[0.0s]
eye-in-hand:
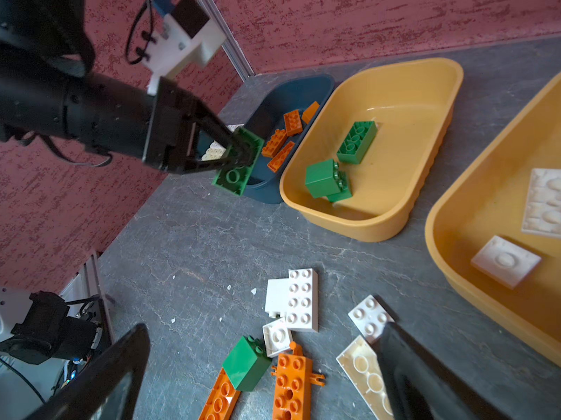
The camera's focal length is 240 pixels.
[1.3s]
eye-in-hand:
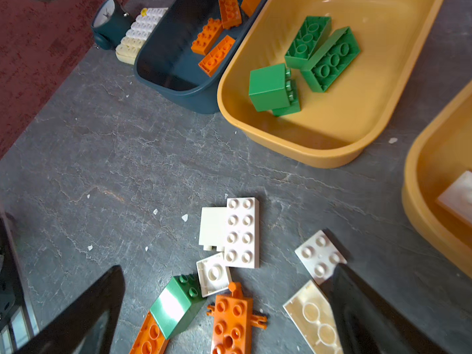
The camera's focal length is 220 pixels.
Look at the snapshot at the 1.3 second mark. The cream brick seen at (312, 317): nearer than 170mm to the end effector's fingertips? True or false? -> true
